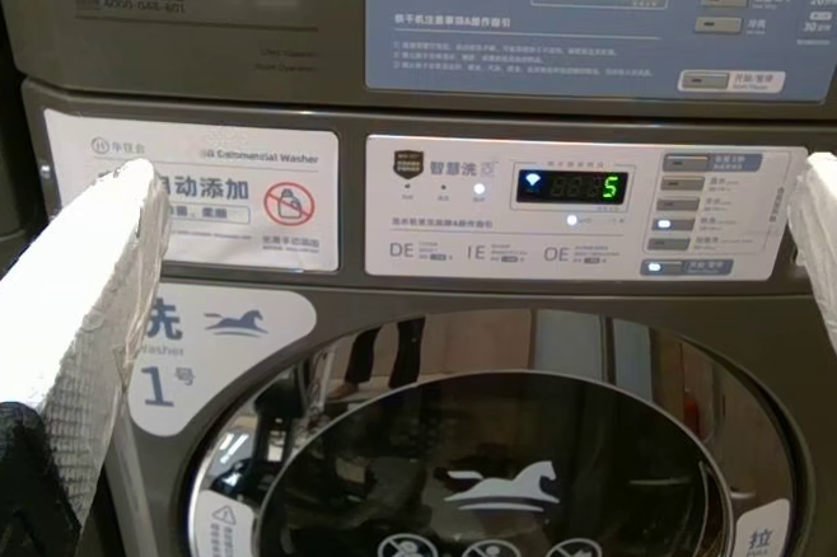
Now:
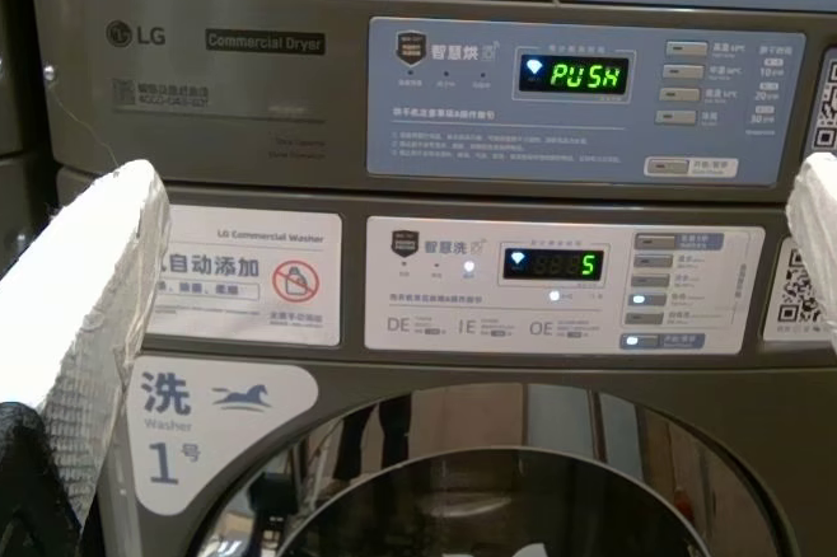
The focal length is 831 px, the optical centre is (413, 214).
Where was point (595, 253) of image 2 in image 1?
[619, 175]
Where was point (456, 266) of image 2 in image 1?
[464, 188]
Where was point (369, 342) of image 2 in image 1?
[370, 268]
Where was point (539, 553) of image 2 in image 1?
[547, 470]
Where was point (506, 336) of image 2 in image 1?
[518, 262]
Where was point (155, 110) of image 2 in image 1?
[124, 16]
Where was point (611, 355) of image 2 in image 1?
[630, 281]
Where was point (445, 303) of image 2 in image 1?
[452, 227]
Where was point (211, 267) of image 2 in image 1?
[197, 189]
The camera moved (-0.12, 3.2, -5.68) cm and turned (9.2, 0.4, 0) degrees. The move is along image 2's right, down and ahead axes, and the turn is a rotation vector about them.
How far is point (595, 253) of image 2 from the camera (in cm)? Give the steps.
Match in image 1: (619, 175)
Lens distortion: small
Corrected for the turn = (619, 175) rotated by (-9.2, -0.4, 0) degrees = (614, 309)
Disparity in y = 309 − 253 = 56 px
Pixels from centre = 309 − 214 = 95 px
Depth = (focal length × move down − pixels from centre × move ahead) ÷ disparity = (831 × 3.2 − 95 × (-5.68)) ÷ 56 = (2659.2 − (-539.6)) ÷ 56 = 3198.8 ÷ 56 = 57.1 cm
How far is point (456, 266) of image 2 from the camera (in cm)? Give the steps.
Match in image 1: (464, 188)
Lens distortion: small
Corrected for the turn = (464, 188) rotated by (-9.2, -0.4, 0) degrees = (459, 322)
Disparity in y = 322 − 266 = 56 px
Pixels from centre = 322 − 214 = 108 px
Depth = (focal length × move down − pixels from centre × move ahead) ÷ disparity = (831 × 3.2 − 108 × (-5.68)) ÷ 56 = (2659.2 − (-613.44)) ÷ 56 = 3272.64 ÷ 56 = 58.4 cm
